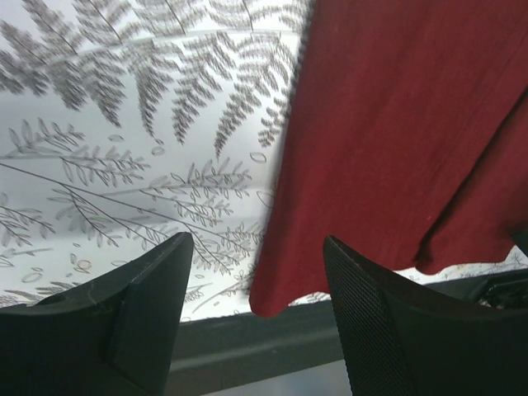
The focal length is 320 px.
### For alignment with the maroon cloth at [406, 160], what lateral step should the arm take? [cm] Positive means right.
+8.7

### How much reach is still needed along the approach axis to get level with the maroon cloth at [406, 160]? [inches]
2.2

